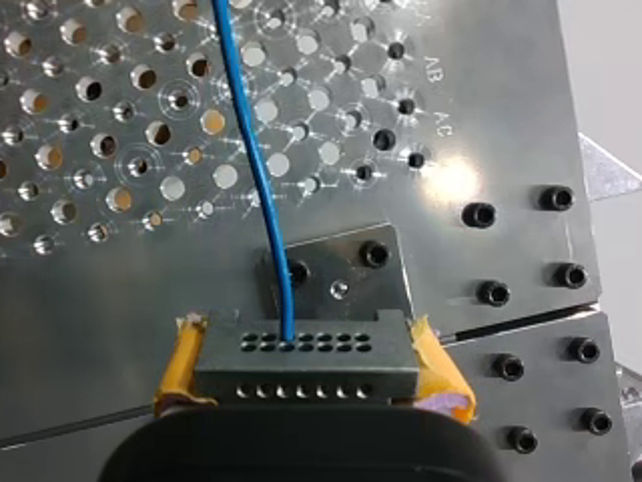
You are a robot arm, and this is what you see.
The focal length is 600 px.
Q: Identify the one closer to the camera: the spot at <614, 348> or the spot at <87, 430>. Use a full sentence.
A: Looking at the spot at <614, 348> and the spot at <87, 430>, what sits nearer the lens is the spot at <87, 430>.
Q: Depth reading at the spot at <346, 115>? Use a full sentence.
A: The camera sees the spot at <346, 115> at a depth of 0.22 metres.
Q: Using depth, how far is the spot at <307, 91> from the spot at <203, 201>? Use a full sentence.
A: The spot at <203, 201> lies at a distance from the spot at <307, 91> of about 0.06 metres.
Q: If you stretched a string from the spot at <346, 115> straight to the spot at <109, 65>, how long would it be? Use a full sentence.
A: Taking depth into account, the spot at <346, 115> and the spot at <109, 65> are 0.09 metres apart.
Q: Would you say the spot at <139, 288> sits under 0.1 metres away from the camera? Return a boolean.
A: False
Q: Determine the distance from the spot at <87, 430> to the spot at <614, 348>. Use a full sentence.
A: The distance of the spot at <87, 430> from the spot at <614, 348> is about 0.23 metres.
